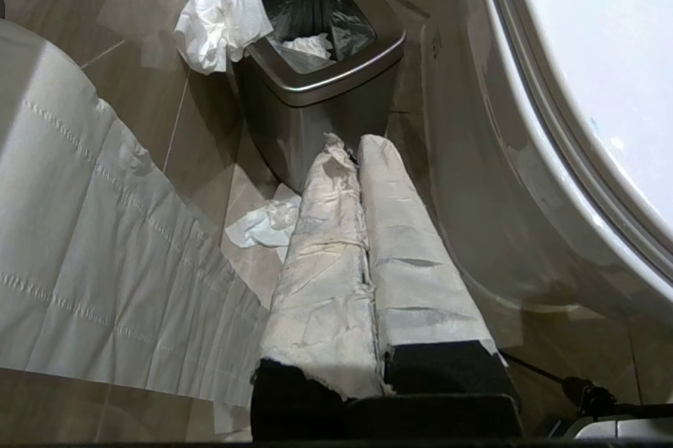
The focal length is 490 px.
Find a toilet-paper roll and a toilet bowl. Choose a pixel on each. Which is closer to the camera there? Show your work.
Toilet-paper roll: at (23, 256), depth ≈ 15.5 cm
Toilet bowl: at (607, 31), depth ≈ 35.2 cm
Compare the depths: 15.5 < 35.2
Answer: toilet-paper roll
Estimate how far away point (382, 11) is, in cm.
58.6
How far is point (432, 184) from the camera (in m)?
0.785
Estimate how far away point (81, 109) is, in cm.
17.7
